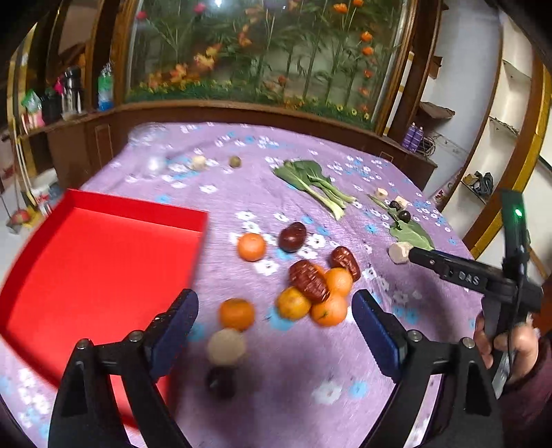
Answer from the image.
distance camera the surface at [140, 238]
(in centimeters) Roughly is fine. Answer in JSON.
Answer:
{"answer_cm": 22}
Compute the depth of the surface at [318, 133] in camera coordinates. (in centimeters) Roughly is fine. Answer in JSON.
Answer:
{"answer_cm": 126}
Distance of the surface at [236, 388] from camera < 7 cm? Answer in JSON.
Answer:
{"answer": false}
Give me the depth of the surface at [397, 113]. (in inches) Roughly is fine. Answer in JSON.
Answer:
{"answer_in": 50}
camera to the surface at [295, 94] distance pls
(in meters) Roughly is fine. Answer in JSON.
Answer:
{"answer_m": 1.14}
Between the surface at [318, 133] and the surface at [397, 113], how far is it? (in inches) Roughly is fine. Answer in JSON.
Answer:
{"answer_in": 29}
